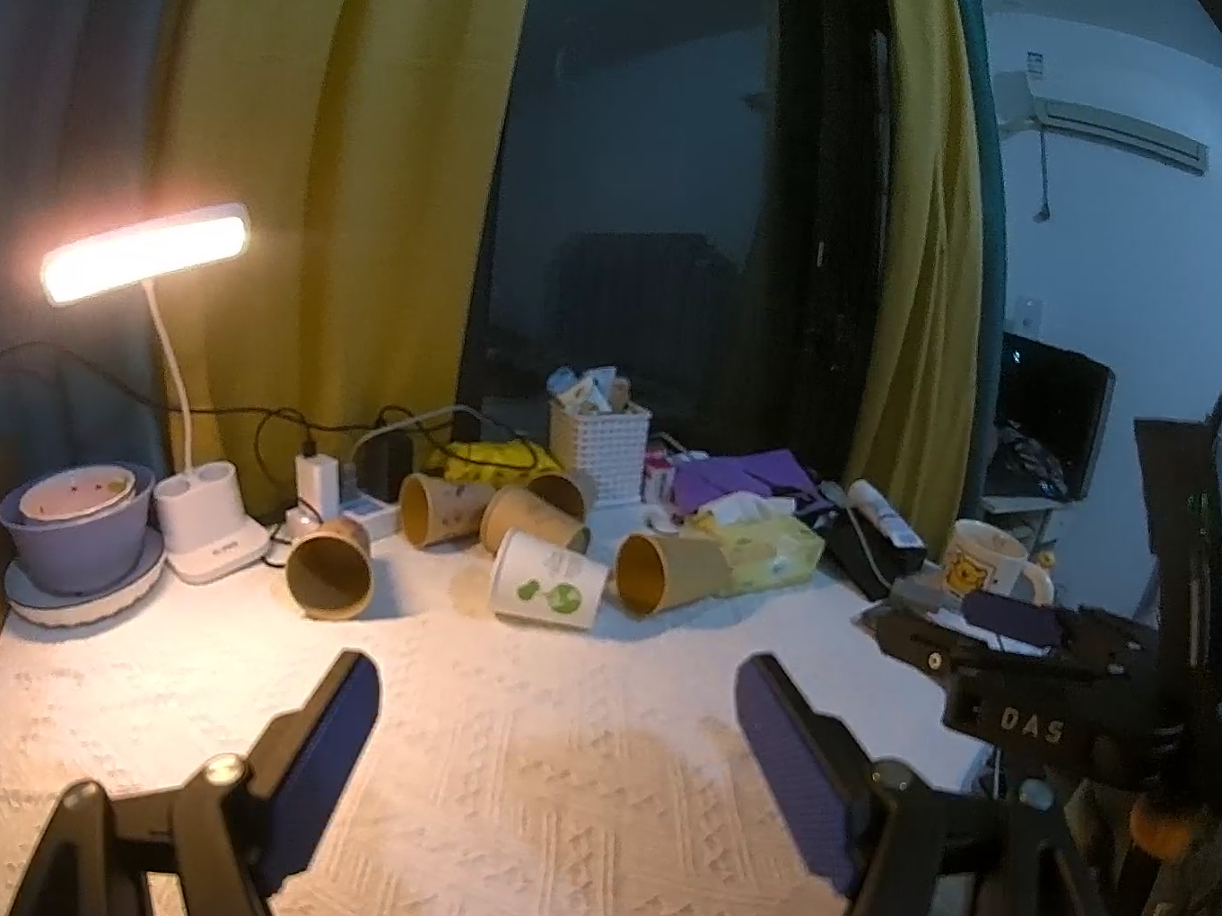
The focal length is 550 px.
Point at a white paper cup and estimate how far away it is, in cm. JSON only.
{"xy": [539, 580], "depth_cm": 40.9}
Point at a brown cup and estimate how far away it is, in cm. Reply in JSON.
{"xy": [514, 508], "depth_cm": 49.7}
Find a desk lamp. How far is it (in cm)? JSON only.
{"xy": [210, 536], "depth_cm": 45.5}
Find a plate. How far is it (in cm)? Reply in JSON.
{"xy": [106, 601], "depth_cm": 33.2}
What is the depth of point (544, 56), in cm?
60.5
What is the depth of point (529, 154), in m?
0.663
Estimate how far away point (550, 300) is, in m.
0.756
